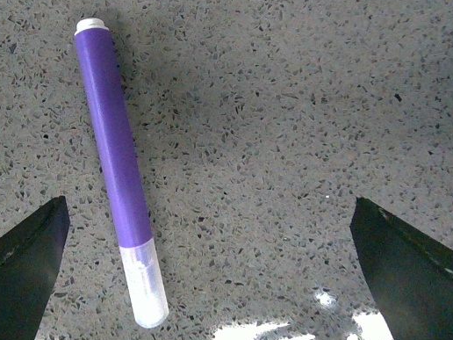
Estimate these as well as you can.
* **fingertip-to-purple pen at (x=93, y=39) distance (mm):** 88
